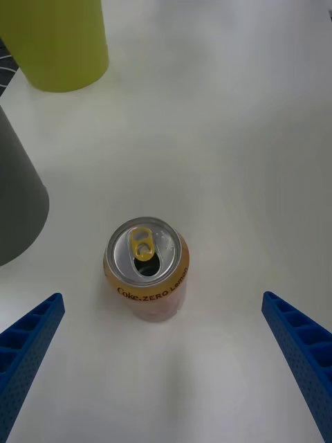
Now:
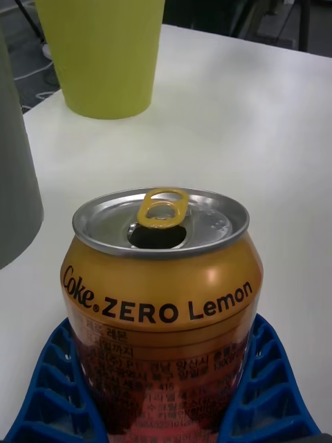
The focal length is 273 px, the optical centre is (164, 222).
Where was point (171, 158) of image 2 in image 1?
[141, 115]
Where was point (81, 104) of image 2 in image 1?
[45, 83]
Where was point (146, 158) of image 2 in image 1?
[119, 122]
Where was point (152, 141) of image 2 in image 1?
[120, 103]
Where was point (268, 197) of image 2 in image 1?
[232, 132]
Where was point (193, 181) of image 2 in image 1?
[165, 133]
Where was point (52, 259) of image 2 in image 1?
[68, 229]
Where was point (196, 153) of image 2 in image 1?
[162, 105]
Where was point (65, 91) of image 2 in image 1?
[26, 72]
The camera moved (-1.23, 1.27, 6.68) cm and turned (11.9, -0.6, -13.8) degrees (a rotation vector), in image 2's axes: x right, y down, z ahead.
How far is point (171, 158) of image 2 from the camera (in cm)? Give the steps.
Same point in image 1: (141, 115)
Lens distortion: small
Without the rotation = (141, 115) rotated by (-11.9, 0.6, 13.8) degrees = (163, 174)
Parallax in y = 174 - 158 = 16 px
Pixels from centre = 174 - 222 = -48 px
Depth = (focal length · move down - pixels from centre · move ahead) / parallax = (273 · 1.27 - (-48) · 6.68) / 16 = (346.71 - (-320.64)) / 16 = 667.35 / 16 = 41.7 cm
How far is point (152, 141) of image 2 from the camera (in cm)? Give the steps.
Same point in image 1: (120, 103)
Lens distortion: small
Without the rotation = (120, 103) rotated by (-11.9, 0.6, 13.8) degrees = (147, 159)
Parallax in y = 159 - 141 = 18 px
Pixels from centre = 159 - 222 = -63 px
Depth = (focal length · move down - pixels from centre · move ahead) / parallax = (273 · 1.27 - (-63) · 6.68) / 18 = (346.71 - (-420.84)) / 18 = 767.55 / 18 = 42.6 cm
